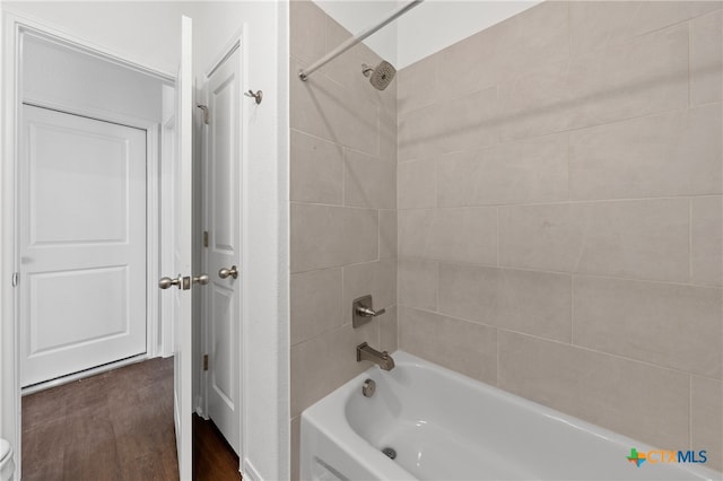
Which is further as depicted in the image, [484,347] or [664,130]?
[484,347]

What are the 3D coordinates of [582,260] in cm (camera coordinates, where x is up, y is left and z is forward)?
(-7, -78, 103)

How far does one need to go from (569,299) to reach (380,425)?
0.97 metres

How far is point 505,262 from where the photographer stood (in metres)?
1.20

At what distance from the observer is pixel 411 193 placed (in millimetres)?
1493

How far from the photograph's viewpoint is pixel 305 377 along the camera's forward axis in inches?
43.8

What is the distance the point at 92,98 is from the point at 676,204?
3382mm

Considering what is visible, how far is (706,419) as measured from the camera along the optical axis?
0.84 metres

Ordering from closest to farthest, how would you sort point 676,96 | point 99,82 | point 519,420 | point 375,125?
point 676,96
point 519,420
point 375,125
point 99,82

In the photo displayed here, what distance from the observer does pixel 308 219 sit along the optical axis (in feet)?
3.64

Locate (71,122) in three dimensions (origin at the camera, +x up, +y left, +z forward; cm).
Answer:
(86, 212, 212)

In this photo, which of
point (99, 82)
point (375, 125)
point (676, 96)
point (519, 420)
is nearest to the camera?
point (676, 96)

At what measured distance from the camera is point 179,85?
128 cm

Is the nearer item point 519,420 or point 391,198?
point 519,420

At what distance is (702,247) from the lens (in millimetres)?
833

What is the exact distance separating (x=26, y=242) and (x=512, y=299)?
298 centimetres

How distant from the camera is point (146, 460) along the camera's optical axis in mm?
1383

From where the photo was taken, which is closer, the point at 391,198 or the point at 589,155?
the point at 589,155

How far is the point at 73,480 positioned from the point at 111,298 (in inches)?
56.3

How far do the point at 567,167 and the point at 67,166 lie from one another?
10.1 feet

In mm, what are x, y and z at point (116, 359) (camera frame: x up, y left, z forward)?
(-964, 1978, 2348)

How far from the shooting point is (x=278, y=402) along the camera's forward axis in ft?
3.47

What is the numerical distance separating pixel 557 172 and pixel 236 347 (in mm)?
1529
